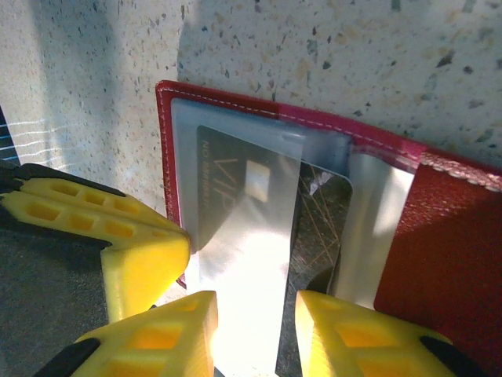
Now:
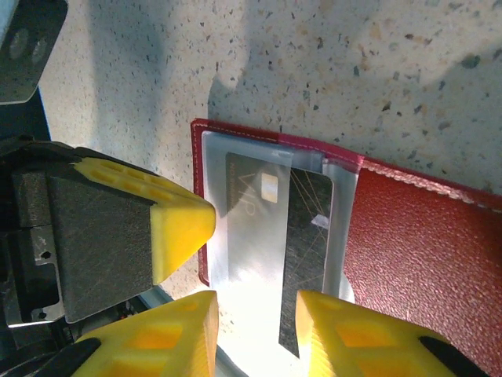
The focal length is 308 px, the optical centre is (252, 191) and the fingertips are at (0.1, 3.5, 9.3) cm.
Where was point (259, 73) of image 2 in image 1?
[241, 18]
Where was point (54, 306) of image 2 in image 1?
out of view
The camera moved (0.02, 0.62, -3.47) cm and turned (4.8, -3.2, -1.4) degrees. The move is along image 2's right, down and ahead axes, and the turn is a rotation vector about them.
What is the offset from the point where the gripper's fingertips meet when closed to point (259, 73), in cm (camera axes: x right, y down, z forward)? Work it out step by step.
Match in image 1: (241, 18)
Lens distortion: small
With the camera's turn undone = (241, 18) rotated by (-4.8, 3.2, 1.4) degrees = (262, 51)
Parallax in y = 51 - 73 = -22 px
Pixels from centre = 51 - 191 = -140 px
Depth = (focal length · move down - pixels from centre · move ahead) / parallax = (308 · 0.62 - (-140) · (-3.47)) / (-22) = (190.96 - 485.8) / (-22) = -294.84 / (-22) = 13.4 cm
Right of the camera = (x - centre x) · depth / focal length = (259 - 252) · 13.4 / 308 = 0.3 cm
Down from the camera = (y - centre y) · depth / focal length = (73 - 191) · 13.4 / 308 = -5.1 cm
Offset = (right, down, depth) - fingertips = (0.3, -5.1, 13.4) - (0.1, 3.5, 9.3) = (0.2, -8.6, 4.1) cm
Is that point where the fingertips would close? no
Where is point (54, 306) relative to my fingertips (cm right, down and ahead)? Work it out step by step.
Match in image 1: out of view, so can't triangulate
Estimated depth ≈ 12.0 cm
Right of the camera = (x - centre x) · depth / focal length = (54 - 252) · 12.0 / 308 = -7.7 cm
Down from the camera = (y - centre y) · depth / focal length = (306 - 191) · 12.0 / 308 = 4.5 cm
Offset = (right, down, depth) - fingertips = (-7.7, 4.5, 12.0) - (0.1, 3.5, 9.3) = (-7.8, 1.0, 2.7) cm
Is that point where the fingertips would close? no
